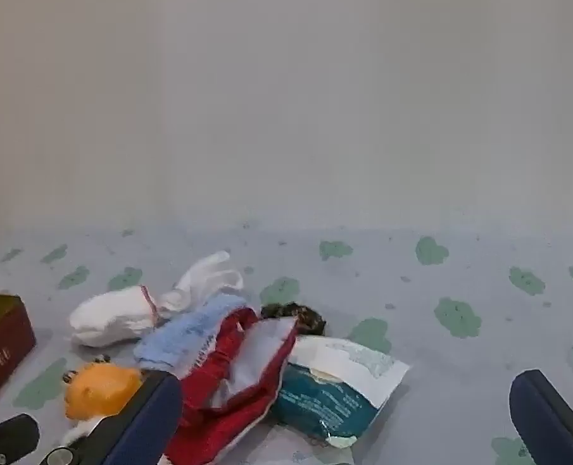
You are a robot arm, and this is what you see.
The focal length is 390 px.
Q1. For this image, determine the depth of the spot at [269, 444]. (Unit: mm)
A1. 205 millimeters.

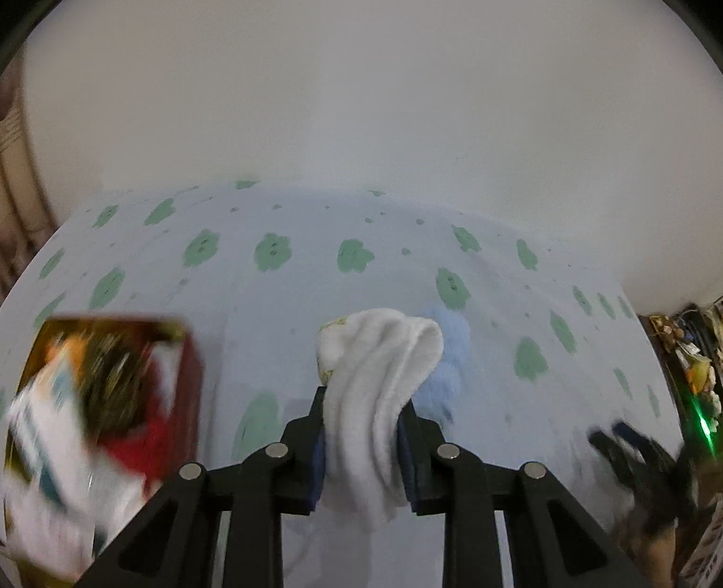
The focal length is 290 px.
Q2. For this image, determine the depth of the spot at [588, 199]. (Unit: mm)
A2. 409 millimeters.

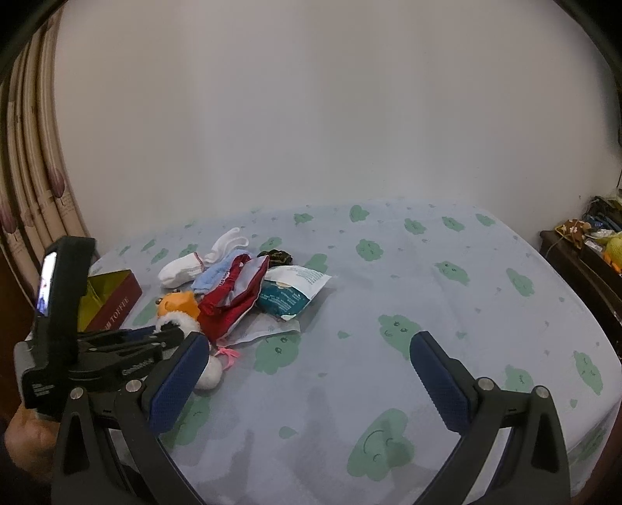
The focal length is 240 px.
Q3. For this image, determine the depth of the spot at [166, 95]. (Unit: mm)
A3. 432 millimeters.

